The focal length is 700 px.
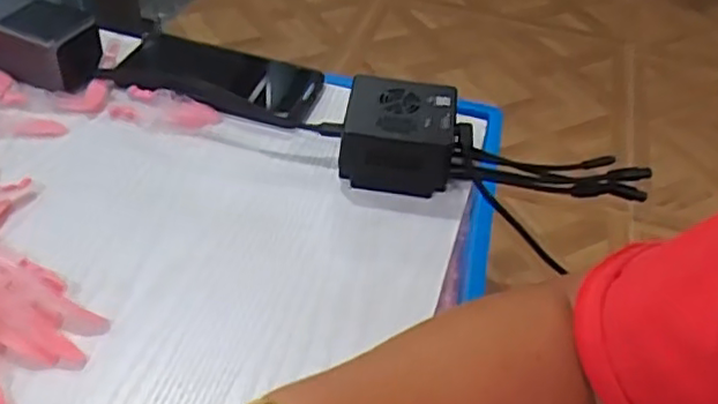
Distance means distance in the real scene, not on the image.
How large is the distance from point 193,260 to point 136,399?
0.10 metres

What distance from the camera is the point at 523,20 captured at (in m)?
2.27

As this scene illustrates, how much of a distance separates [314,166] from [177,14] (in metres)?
1.76

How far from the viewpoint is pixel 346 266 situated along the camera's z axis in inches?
17.78

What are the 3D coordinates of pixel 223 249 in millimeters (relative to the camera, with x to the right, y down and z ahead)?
(-87, 31, 449)

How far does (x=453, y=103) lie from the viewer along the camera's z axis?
500 mm

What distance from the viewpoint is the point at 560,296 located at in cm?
36.5

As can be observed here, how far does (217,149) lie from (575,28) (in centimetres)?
198.8

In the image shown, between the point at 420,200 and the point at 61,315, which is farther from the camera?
the point at 420,200

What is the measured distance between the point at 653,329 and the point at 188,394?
0.754 feet

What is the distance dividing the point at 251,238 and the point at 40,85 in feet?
0.77

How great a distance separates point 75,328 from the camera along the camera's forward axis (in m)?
0.39

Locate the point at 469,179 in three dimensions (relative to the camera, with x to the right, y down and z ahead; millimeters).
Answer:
(80, -16, 511)

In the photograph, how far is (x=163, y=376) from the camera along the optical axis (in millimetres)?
374

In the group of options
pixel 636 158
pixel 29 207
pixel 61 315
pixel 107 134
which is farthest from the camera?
pixel 636 158

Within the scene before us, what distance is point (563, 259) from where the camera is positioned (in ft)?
4.95

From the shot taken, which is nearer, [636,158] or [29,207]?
[29,207]

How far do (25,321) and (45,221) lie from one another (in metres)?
0.09

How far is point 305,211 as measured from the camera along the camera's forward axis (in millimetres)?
483

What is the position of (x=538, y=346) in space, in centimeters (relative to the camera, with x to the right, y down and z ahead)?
(8.6, 7.0, 33.8)

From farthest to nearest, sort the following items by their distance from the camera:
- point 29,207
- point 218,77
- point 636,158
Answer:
point 636,158, point 218,77, point 29,207

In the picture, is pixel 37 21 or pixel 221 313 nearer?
pixel 221 313

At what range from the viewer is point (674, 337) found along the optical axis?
289 mm
